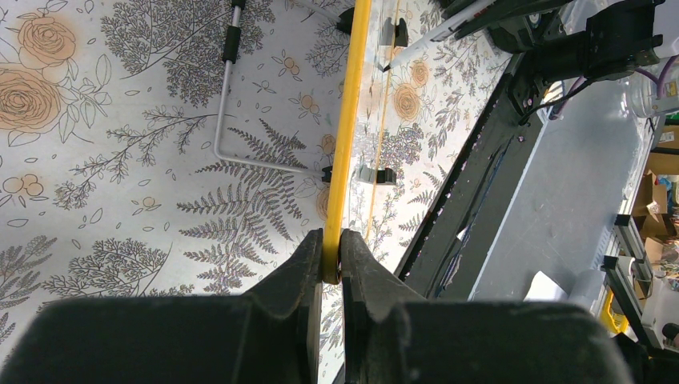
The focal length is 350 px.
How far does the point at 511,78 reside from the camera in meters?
0.501

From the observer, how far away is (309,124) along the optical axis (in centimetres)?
31.7

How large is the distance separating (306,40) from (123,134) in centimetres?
17.2

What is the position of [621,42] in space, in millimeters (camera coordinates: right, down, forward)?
(345, -190, 419)

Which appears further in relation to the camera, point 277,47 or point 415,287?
point 415,287

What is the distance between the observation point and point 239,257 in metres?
0.284

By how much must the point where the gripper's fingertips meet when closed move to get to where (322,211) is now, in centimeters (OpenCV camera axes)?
(-1.6, -0.4, 18.0)

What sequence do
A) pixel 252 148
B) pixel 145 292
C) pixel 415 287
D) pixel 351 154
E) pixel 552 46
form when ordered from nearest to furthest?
pixel 351 154
pixel 145 292
pixel 252 148
pixel 415 287
pixel 552 46

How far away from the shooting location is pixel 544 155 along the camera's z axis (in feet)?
1.875

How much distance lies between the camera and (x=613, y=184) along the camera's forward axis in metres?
0.766

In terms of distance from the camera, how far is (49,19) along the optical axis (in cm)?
21.0

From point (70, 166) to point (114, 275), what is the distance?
7.8 cm

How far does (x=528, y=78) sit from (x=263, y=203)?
0.453 m

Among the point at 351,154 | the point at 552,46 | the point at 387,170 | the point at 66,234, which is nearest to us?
the point at 351,154

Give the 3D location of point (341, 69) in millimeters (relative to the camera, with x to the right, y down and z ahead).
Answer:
(0, -124, 335)

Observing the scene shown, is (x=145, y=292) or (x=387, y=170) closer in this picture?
(x=145, y=292)

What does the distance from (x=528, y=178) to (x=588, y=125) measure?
255mm

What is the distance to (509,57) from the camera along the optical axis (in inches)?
19.83

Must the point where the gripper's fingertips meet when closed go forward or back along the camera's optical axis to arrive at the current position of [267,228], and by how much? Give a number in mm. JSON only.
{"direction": "forward", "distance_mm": 149}

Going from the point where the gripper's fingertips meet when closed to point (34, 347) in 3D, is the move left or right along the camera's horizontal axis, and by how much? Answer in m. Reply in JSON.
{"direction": "left", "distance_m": 0.026}

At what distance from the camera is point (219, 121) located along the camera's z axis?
26.6 cm

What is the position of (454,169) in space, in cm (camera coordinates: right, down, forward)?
(14.8, -3.6, 45.1)

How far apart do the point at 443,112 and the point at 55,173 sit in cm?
38.1

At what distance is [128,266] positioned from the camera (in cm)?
24.0

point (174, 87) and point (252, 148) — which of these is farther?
point (252, 148)

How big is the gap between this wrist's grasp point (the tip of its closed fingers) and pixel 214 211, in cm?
15.7

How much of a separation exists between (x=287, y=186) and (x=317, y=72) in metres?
0.110
